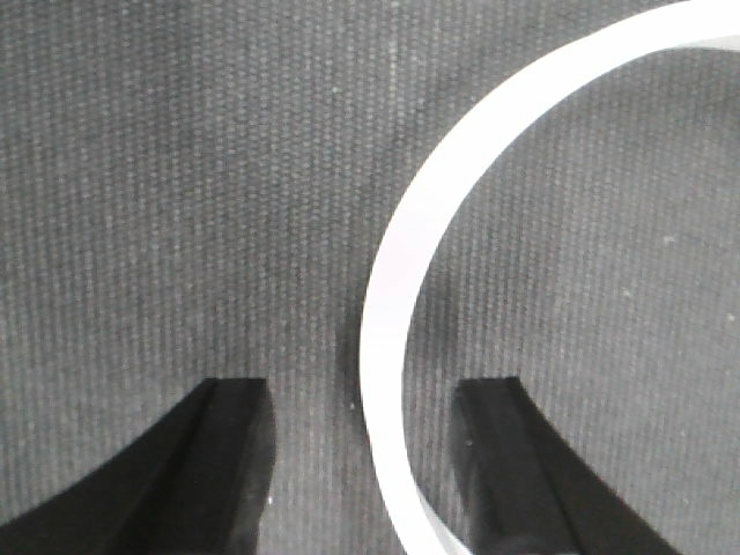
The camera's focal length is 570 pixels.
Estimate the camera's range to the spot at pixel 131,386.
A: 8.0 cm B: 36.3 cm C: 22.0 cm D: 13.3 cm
D: 13.3 cm
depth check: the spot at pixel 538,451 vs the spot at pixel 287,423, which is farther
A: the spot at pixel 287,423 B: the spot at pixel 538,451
A: the spot at pixel 287,423
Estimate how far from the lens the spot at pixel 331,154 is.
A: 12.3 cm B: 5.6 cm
A: 12.3 cm
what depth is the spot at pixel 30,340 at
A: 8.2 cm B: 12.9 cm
B: 12.9 cm
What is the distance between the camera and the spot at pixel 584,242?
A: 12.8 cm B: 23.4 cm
A: 12.8 cm
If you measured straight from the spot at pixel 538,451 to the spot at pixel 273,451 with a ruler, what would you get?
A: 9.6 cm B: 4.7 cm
B: 4.7 cm
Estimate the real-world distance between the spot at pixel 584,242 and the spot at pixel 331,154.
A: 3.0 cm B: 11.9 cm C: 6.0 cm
C: 6.0 cm
